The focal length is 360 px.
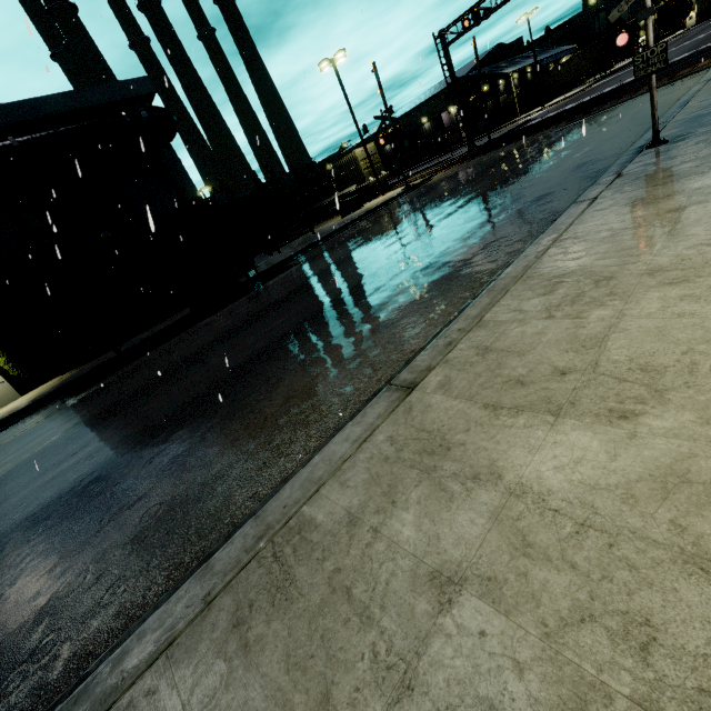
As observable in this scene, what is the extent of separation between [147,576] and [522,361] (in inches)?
147

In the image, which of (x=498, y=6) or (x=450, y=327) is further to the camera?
(x=498, y=6)

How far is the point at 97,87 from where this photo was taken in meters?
16.8

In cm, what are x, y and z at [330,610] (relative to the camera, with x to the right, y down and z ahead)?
(-13, 135, 188)

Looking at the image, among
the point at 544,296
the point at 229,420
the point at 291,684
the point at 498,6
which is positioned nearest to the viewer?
the point at 291,684

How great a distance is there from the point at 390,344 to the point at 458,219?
22.7 feet

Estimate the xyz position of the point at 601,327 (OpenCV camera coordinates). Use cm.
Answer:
(203, -23, 293)

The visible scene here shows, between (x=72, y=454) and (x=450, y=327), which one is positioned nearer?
(x=450, y=327)

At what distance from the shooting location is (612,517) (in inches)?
66.6

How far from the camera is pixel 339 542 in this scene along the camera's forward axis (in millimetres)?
2225

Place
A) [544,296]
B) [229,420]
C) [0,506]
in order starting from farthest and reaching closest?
[0,506], [229,420], [544,296]

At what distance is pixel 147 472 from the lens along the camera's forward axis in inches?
191

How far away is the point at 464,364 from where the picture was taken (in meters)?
3.31

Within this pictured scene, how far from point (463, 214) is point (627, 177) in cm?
478

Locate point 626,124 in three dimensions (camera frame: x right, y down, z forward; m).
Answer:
(8.88, -7.57, 11.67)

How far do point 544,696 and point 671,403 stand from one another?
1.68m

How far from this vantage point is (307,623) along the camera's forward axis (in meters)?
1.88

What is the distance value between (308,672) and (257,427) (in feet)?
10.4

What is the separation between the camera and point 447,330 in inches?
157

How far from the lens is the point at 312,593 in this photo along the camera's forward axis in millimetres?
2008

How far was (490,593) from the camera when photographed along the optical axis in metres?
1.64

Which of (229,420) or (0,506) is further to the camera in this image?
(0,506)

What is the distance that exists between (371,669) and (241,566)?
1152 mm
